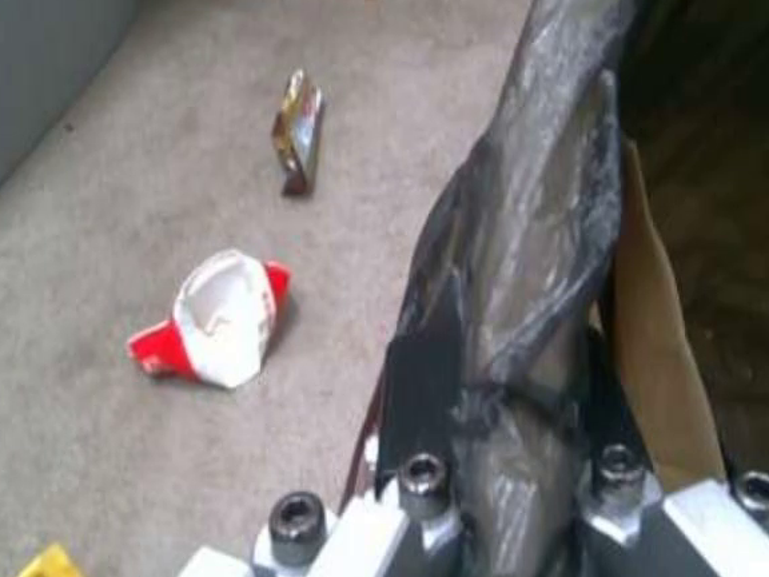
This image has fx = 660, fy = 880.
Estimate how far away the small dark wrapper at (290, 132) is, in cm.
88.9
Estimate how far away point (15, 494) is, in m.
0.55
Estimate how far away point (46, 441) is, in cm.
58.7
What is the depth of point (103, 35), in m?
1.00
